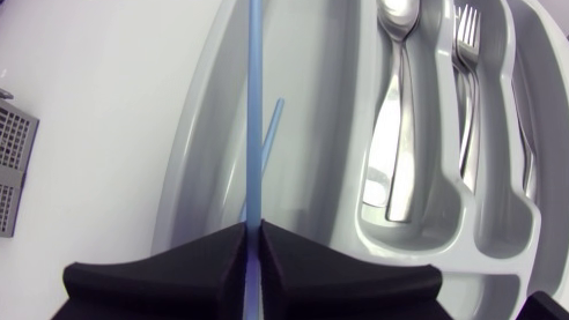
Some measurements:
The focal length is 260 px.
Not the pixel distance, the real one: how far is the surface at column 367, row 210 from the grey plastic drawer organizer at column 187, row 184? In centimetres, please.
10.5
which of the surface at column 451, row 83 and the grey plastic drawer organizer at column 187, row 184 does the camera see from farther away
surface at column 451, row 83
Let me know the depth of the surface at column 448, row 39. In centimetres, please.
15.0
